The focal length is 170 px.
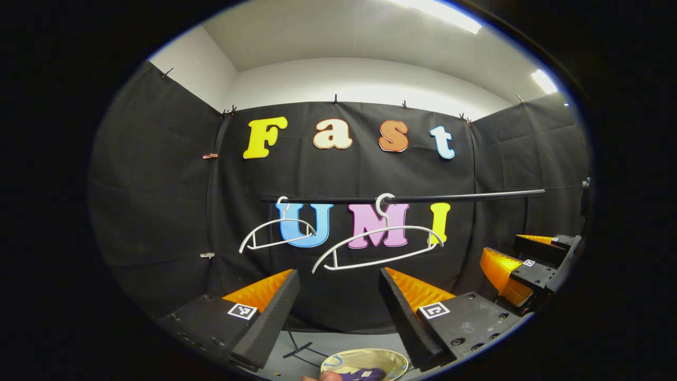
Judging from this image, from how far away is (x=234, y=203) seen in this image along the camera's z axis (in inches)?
36.03

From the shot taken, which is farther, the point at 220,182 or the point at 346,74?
the point at 346,74

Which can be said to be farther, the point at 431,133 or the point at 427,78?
the point at 427,78

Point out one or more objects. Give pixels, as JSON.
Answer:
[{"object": "black rail", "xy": [455, 197]}, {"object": "round cream hamper", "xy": [365, 364]}]

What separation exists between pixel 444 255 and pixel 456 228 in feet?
0.75

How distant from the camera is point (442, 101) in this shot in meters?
1.12

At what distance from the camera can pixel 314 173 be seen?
983 mm

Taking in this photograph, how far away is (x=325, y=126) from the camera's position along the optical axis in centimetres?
101.7

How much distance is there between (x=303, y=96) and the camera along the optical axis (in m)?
1.17

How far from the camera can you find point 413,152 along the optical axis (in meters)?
1.00

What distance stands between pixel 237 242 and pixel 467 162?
1.74 m

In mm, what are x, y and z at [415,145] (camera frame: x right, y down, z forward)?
(520, -358, 1007)

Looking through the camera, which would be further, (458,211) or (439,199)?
(458,211)

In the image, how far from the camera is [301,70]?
1.23m

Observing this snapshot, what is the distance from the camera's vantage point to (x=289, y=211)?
0.92m

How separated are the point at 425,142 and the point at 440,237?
73.5 centimetres

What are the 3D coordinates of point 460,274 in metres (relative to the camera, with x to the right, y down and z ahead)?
(0.956, 0.725, 0.906)

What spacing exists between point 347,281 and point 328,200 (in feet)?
2.25
